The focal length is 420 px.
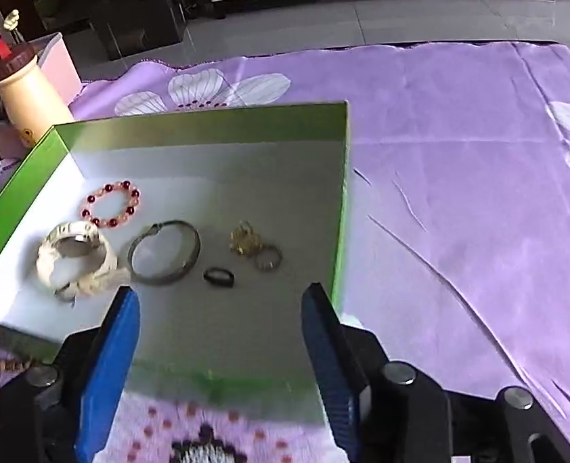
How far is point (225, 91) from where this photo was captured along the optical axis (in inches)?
18.11

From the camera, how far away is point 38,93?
14.60 inches

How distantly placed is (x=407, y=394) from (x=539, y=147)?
343mm

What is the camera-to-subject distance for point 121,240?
12.92 inches

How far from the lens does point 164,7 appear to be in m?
1.484

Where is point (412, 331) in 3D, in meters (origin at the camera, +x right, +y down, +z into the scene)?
(0.080, 0.063, 0.247)

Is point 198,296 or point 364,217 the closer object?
point 198,296

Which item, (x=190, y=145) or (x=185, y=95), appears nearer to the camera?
(x=190, y=145)

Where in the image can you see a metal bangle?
(164, 252)

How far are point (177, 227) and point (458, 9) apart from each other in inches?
66.48

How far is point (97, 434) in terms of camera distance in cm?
7.3

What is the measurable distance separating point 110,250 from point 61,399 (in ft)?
0.805

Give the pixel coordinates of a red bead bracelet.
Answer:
(111, 205)

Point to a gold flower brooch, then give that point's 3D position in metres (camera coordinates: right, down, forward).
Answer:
(245, 237), at (-0.028, 0.005, 0.297)

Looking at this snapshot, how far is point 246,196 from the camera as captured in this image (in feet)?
1.112

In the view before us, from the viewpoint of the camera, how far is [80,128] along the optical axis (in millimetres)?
338

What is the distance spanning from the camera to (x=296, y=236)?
30.5 centimetres

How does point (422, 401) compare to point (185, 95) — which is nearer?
point (422, 401)

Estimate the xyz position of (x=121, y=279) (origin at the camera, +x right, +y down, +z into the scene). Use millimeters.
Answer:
(-122, 38, 296)

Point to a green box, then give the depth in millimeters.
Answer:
[340,195], 228 millimeters

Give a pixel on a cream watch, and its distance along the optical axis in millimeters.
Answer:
[78,258], 318 millimeters

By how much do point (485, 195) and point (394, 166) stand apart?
0.269ft
